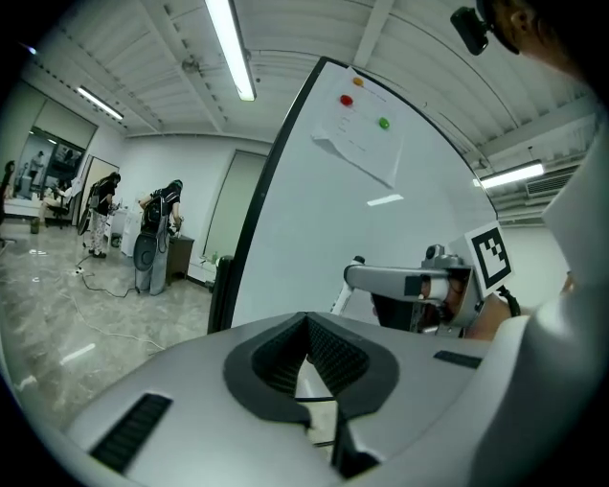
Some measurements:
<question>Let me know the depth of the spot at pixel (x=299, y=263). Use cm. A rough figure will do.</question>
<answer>25 cm</answer>
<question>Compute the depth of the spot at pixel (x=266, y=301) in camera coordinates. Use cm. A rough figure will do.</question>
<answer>24 cm</answer>
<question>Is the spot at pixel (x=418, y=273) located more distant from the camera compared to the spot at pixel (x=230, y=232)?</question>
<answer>no</answer>
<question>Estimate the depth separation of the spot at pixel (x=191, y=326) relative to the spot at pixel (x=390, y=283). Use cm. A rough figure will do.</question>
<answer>119 cm</answer>
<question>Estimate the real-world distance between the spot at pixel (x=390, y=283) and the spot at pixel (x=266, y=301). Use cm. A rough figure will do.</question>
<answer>20 cm</answer>
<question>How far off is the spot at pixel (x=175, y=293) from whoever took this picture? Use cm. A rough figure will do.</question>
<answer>171 cm</answer>
